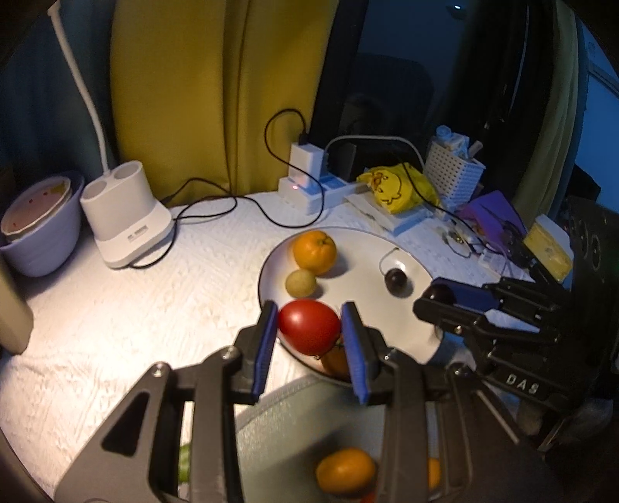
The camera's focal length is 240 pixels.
If a depth cutoff kept only the closer of the yellowish fruit at column 300, row 281 and the red tomato at column 308, row 324, would the yellowish fruit at column 300, row 281 be kept?
No.
Suppose someone insists the yellowish fruit at column 300, row 281 is not farther from the camera than the red tomato at column 308, row 324. Are they wrong or right?
Wrong.
